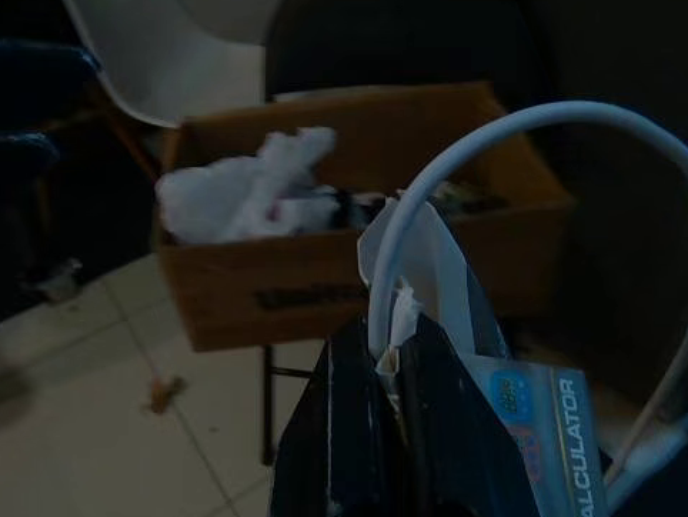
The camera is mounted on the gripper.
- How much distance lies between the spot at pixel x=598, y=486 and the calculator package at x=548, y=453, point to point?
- 0.6 inches
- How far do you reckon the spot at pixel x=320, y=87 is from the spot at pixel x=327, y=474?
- 32.9 inches
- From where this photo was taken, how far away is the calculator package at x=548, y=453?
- 4.2 inches
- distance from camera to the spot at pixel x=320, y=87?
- 33.6 inches
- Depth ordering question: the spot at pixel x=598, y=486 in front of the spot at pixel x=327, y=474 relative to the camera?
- no
